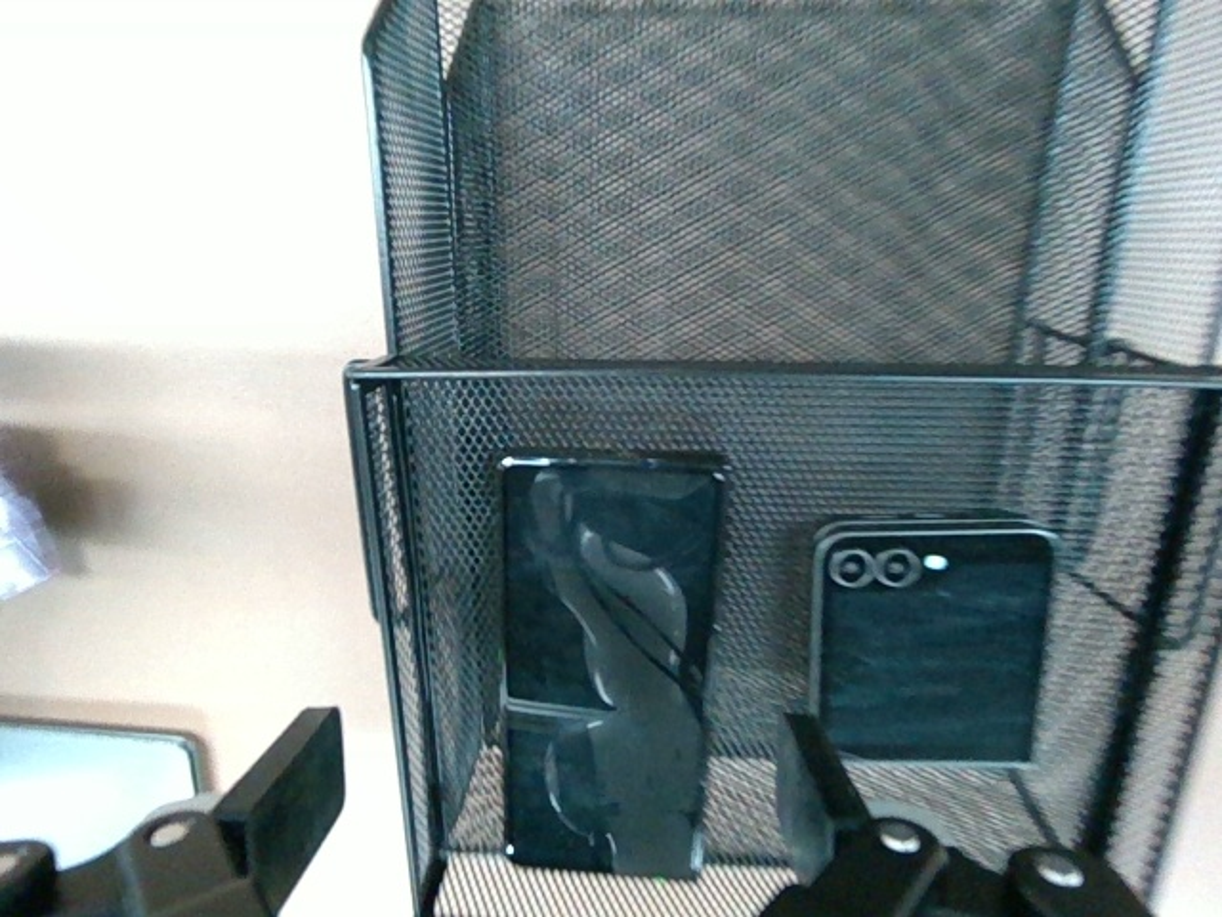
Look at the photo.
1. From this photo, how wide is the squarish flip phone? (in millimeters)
70 mm, roughly.
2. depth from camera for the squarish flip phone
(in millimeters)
Maybe 225 mm.
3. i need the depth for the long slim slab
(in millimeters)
238 mm, roughly.
